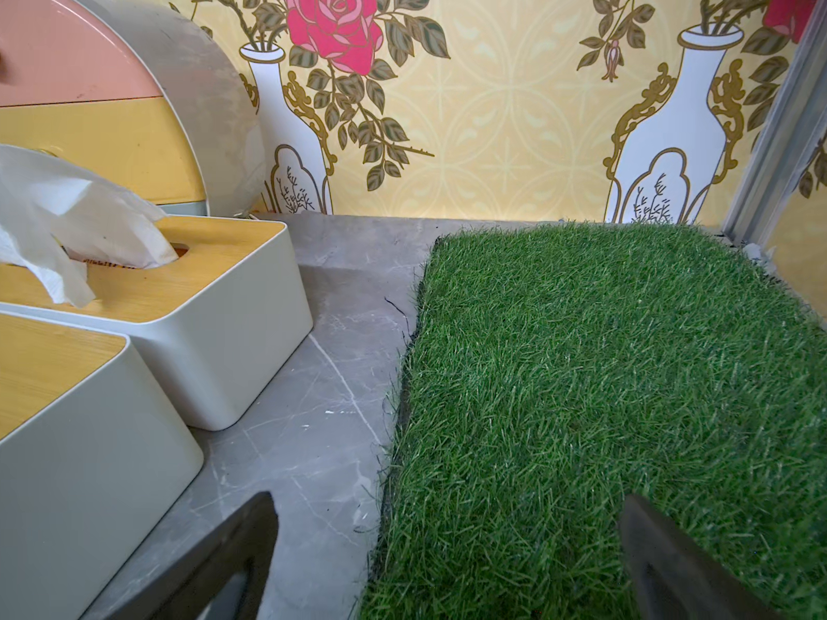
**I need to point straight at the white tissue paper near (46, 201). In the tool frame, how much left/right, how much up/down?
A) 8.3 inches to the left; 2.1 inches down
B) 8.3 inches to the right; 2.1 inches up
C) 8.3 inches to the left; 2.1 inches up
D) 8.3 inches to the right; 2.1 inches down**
C) 8.3 inches to the left; 2.1 inches up

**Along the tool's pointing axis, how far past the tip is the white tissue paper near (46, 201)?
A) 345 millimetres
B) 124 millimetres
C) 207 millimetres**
B) 124 millimetres

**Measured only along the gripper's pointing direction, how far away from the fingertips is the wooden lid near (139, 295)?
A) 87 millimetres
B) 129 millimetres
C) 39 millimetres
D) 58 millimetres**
B) 129 millimetres

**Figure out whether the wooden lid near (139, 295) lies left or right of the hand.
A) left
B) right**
A) left

